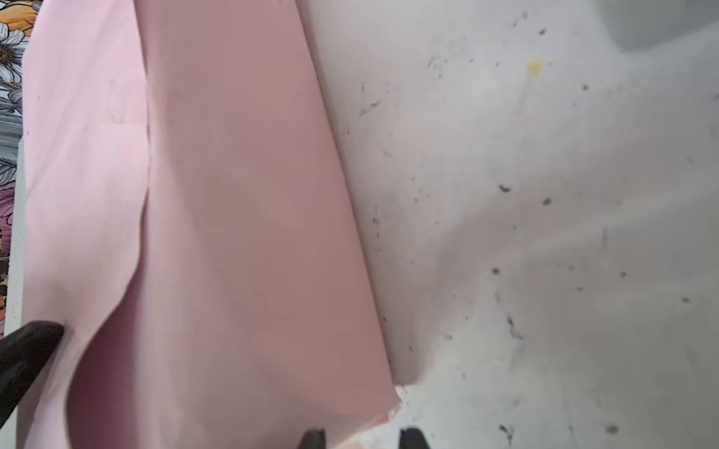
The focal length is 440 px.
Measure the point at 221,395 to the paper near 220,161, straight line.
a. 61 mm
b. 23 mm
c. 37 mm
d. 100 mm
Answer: a
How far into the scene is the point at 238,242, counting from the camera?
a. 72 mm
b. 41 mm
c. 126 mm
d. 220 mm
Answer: c
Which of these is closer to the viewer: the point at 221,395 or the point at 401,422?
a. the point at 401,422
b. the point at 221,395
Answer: b
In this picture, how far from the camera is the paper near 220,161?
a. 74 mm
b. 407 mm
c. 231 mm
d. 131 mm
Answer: d
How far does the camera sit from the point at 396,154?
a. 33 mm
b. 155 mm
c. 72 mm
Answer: b
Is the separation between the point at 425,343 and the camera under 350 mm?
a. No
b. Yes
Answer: b
